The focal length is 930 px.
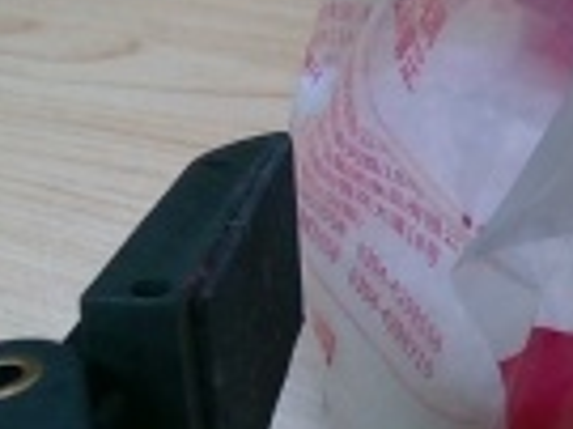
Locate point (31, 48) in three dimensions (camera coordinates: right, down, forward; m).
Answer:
(-0.068, -0.046, 0.271)

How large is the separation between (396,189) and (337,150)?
18 millimetres

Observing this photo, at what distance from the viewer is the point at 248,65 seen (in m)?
0.258

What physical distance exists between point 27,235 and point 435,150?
5.45 inches

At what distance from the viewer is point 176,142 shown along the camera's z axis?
0.240m

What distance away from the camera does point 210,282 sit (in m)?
0.075

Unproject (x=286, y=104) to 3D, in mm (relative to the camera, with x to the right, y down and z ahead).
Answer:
(1, -29, 246)

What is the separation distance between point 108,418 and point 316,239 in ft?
0.213

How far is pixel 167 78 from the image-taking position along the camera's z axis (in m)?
0.258

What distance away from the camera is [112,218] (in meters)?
0.225

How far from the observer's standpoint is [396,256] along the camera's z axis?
4.39 inches

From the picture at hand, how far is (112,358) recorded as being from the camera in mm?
75

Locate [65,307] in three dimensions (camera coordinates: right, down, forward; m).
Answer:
(-0.045, 0.019, 0.209)

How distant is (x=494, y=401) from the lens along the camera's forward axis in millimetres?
119

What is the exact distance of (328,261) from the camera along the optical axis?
13.0cm
